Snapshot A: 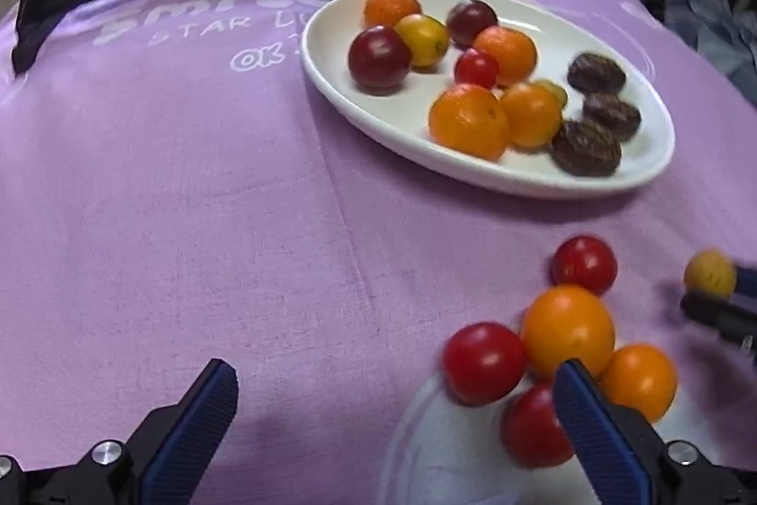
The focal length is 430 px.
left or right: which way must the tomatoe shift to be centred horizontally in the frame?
left
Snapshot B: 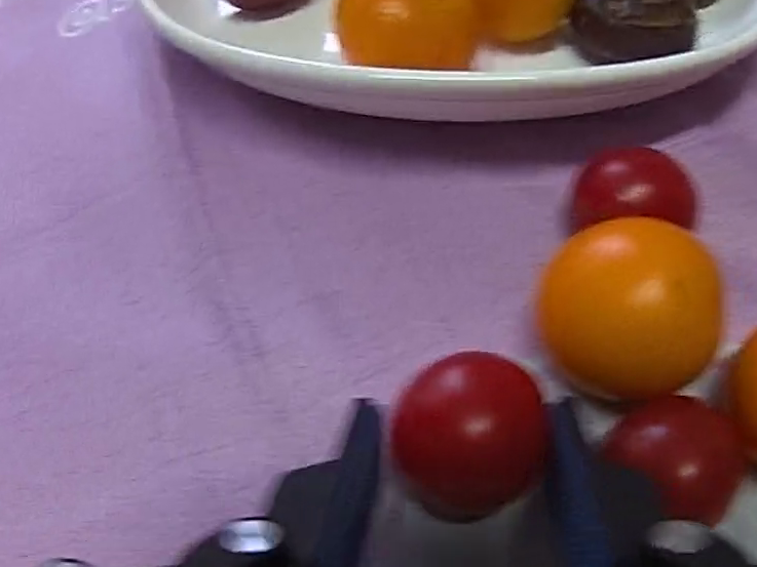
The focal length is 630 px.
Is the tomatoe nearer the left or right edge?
right
